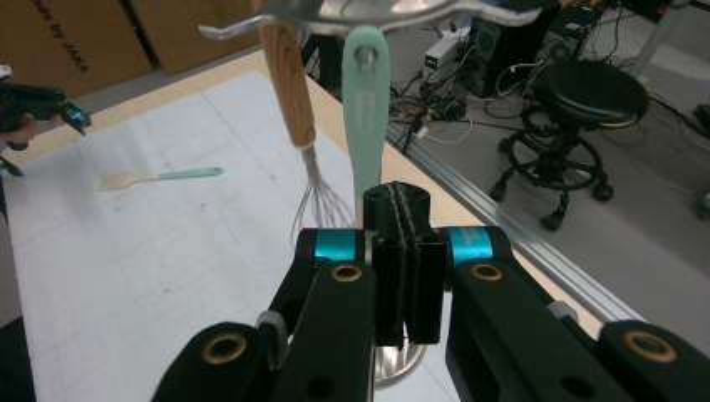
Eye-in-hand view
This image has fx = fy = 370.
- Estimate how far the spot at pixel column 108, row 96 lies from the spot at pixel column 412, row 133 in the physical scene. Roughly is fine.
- Approx. 1.5 metres.
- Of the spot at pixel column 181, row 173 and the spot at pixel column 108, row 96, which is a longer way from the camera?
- The spot at pixel column 108, row 96.
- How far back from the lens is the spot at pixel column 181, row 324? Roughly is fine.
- Approx. 0.5 metres.
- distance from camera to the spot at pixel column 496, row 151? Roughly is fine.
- Approx. 1.5 metres.
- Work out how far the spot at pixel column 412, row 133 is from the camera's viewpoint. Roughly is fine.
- Approx. 1.6 metres.
